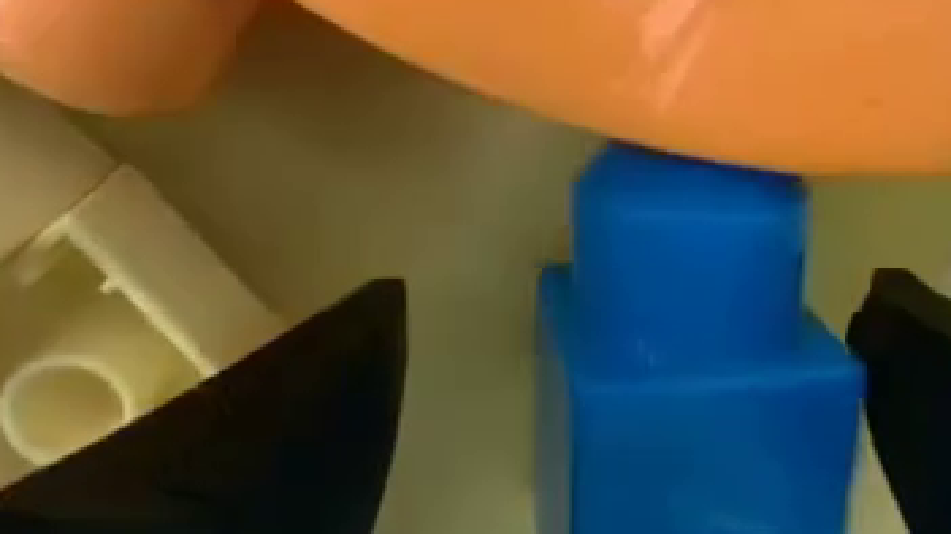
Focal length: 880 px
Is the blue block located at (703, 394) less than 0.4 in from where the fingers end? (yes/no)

No.

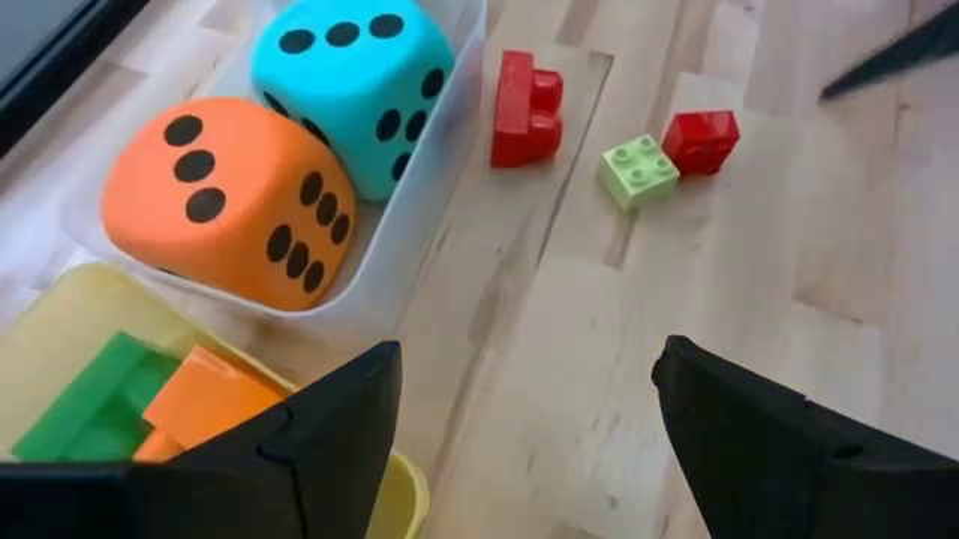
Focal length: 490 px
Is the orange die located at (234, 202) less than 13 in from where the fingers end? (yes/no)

Yes.

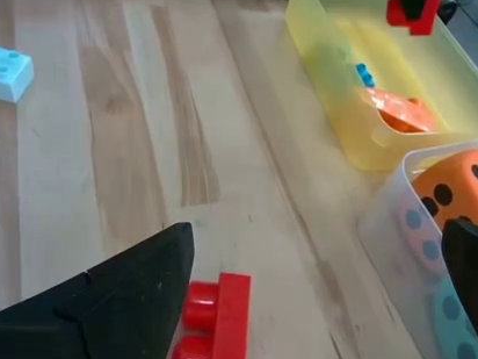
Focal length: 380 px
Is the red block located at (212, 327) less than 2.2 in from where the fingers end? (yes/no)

No.

